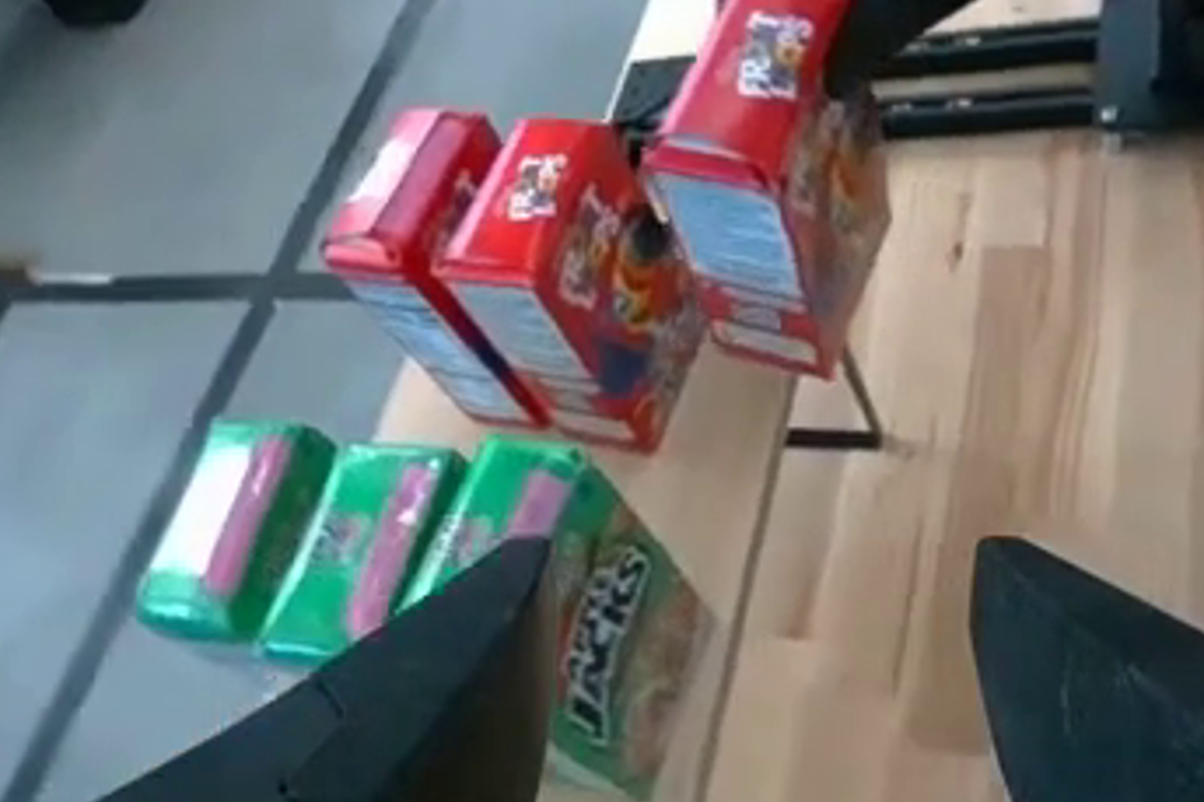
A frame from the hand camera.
Which object, the green cereal box @ (393, 485) or the red cereal box @ (407, 204), has more distance to the camera?
A. the green cereal box
B. the red cereal box
B

If you measured the green cereal box @ (393, 485) with a tape, what would you get along its longest side?
A. 12mm
B. 39mm
C. 22mm
D. 71mm
D

What is the distance between the green cereal box @ (393, 485) and the red cereal box @ (407, 204), measured point to point?
A. 122mm
B. 218mm
A

